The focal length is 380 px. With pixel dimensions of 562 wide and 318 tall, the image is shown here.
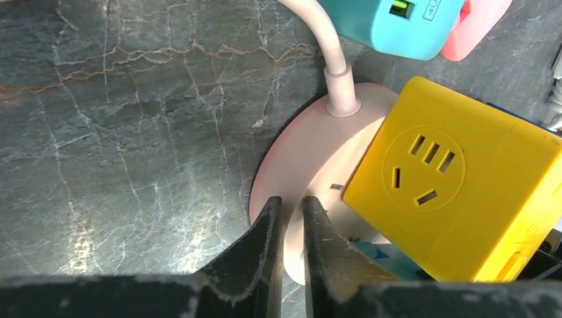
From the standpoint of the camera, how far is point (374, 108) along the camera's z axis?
14.7 centimetres

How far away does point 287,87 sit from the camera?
14.9cm

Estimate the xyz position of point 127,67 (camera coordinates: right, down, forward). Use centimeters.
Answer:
(-4.3, -2.6, 10.8)

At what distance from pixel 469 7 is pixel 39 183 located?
180 millimetres

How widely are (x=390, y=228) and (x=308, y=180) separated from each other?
0.111 ft

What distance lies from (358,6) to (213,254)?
0.122 meters

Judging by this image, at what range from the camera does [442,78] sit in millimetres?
222

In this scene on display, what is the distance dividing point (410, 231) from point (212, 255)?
9.2cm

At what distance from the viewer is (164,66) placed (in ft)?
0.377

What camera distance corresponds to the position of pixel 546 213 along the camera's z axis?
0.392 feet

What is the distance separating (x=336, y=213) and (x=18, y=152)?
0.109 meters

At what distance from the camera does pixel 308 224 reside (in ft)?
0.361

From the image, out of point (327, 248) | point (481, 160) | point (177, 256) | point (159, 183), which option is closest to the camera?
point (327, 248)

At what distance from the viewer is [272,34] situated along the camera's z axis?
0.132 metres

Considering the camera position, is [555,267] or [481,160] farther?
[555,267]

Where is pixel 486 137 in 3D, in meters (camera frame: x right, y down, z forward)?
(0.064, -0.007, 0.115)

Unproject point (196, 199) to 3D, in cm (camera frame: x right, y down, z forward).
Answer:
(-3.3, 1.6, 15.2)

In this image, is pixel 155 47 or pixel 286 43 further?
pixel 286 43

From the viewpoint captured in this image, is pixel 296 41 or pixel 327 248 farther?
pixel 296 41

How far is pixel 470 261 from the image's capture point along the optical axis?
114 millimetres

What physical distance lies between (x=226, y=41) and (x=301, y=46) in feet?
0.107

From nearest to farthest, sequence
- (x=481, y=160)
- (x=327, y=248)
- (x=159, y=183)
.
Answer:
(x=327, y=248), (x=481, y=160), (x=159, y=183)

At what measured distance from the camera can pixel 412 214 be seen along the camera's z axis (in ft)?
0.422
